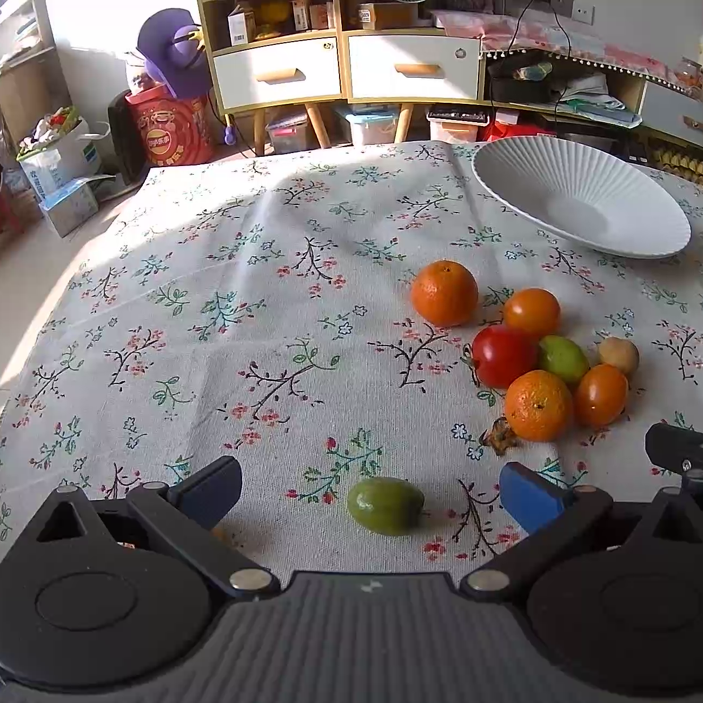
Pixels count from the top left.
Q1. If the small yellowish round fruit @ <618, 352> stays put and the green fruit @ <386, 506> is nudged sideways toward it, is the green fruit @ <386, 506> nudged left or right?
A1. Right.

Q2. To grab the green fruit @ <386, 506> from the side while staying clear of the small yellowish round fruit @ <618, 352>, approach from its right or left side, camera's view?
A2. Left.

